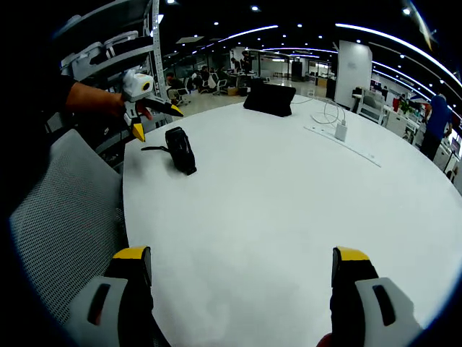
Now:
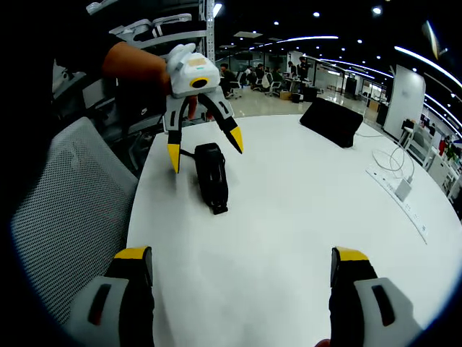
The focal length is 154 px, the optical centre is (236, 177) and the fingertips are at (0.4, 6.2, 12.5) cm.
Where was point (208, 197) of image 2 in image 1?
[182, 167]
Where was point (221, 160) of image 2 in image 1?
[185, 135]
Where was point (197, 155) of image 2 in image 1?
[166, 138]
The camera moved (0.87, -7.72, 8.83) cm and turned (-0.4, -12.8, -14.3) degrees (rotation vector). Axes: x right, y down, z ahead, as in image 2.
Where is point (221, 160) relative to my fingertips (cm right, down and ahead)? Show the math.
In image 1: (185, 135)
Lens distortion: too large to triangulate
Estimated depth ≈ 23.2 cm
Right of the camera = (x - centre x) × depth / focal length = (221 - 236) × 23.2 / 154 = -2.3 cm
Down from the camera = (y - centre y) × depth / focal length = (160 - 177) × 23.2 / 154 = -2.6 cm
Offset = (right, down, depth) - fingertips = (-2.3, -2.6, 23.2) - (0.4, 6.2, 12.5) = (-2.7, -8.8, 10.7) cm
Would the fingertips close on that exact spot? no
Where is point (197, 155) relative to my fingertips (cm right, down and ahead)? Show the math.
In image 1: (166, 138)
Lens distortion: too large to triangulate
Estimated depth ≈ 23.1 cm
Right of the camera ≈ -6.1 cm
Down from the camera ≈ -3.4 cm
Offset = (right, down, depth) - fingertips = (-6.1, -3.4, 23.1) - (0.4, 6.2, 12.5) = (-6.5, -9.6, 10.6) cm
Would the fingertips close on that exact spot? no
